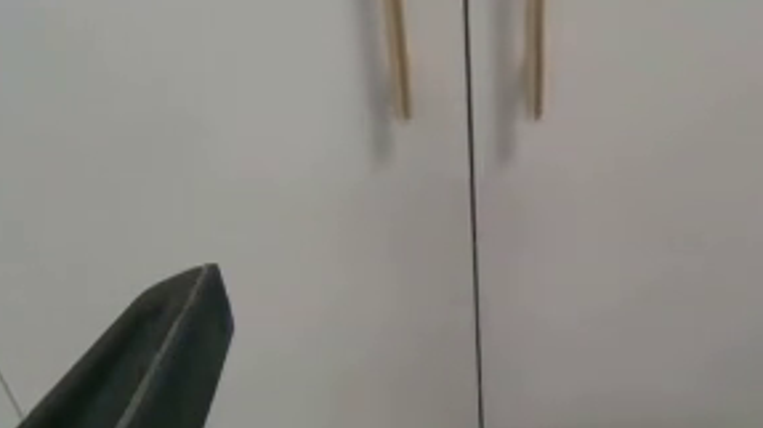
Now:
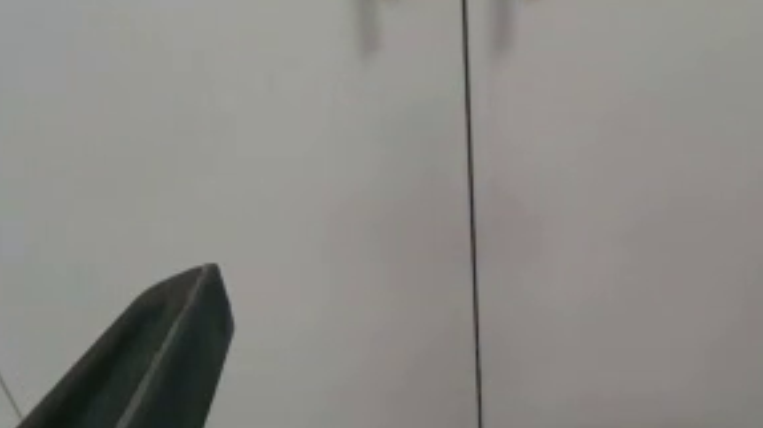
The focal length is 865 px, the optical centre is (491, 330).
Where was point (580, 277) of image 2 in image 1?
[577, 349]
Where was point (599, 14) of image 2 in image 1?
[594, 122]
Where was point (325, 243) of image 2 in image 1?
[339, 319]
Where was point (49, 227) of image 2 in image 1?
[81, 305]
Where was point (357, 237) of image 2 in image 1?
[368, 314]
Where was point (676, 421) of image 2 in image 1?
out of view
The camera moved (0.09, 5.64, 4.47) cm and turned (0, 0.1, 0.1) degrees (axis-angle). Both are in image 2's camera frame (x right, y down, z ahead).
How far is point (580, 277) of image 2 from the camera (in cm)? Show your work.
In image 1: (577, 349)
Lens distortion: small
Corrected for the turn = (577, 349) rotated by (0, -0.1, -0.1) degrees = (576, 349)
Disparity in y = 349 - 277 = 72 px
Pixels from centre = 349 - 330 = 19 px
Depth = (focal length × move down - pixels from centre × move ahead) / disparity = (865 × 5.64 - 19 × 4.47) / 72 = (4878.6 - 84.93) / 72 = 4793.67 / 72 = 66.6 cm
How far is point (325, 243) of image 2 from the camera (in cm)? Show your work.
In image 1: (339, 319)
Lens distortion: small
Corrected for the turn = (339, 319) rotated by (0, -0.1, -0.1) degrees = (337, 319)
Disparity in y = 319 - 243 = 76 px
Pixels from centre = 319 - 330 = -11 px
Depth = (focal length × move down - pixels from centre × move ahead) / disparity = (865 × 5.64 - (-11) × 4.47) / 76 = (4878.6 - (-49.17)) / 76 = 4927.77 / 76 = 64.8 cm
